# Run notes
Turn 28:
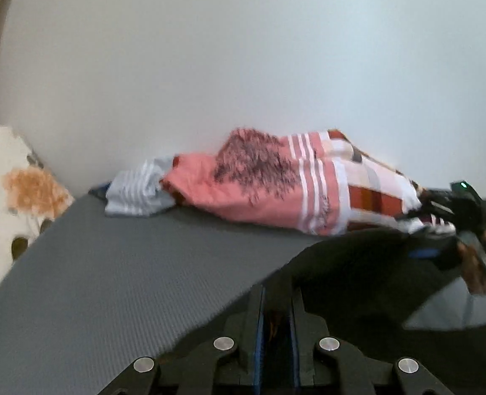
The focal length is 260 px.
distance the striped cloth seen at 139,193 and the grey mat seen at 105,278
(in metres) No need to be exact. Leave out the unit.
0.20

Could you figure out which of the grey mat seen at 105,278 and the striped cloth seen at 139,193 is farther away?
striped cloth

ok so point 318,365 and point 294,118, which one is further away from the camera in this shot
point 294,118

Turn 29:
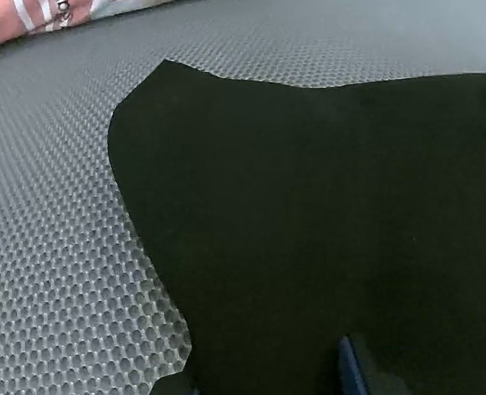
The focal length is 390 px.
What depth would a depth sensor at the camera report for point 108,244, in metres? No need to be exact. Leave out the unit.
0.17

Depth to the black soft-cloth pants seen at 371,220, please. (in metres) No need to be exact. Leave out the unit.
0.14

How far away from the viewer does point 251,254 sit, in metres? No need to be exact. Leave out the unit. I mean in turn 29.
0.13

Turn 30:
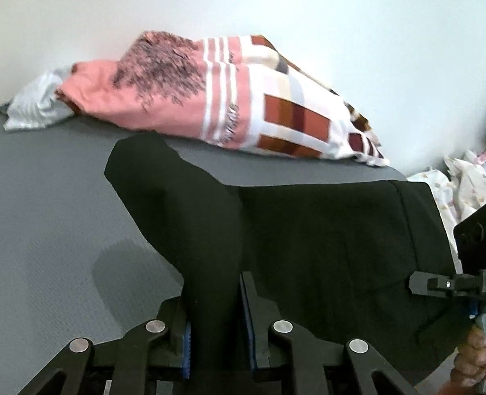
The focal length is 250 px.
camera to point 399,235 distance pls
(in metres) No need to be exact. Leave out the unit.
0.16

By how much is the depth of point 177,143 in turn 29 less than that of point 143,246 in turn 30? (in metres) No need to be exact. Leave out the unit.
0.08

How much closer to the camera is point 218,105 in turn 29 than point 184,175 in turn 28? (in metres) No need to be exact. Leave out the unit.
0.32

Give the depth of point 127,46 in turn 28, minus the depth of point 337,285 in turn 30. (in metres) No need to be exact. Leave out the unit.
0.35

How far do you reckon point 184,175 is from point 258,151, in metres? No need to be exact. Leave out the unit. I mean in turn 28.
0.15

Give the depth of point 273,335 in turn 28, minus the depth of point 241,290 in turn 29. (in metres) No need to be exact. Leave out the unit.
-0.03

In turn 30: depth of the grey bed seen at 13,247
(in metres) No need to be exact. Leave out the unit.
0.18

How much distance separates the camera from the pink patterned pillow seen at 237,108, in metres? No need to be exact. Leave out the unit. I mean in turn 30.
0.40

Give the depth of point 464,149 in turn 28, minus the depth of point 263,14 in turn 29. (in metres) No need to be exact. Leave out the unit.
0.34

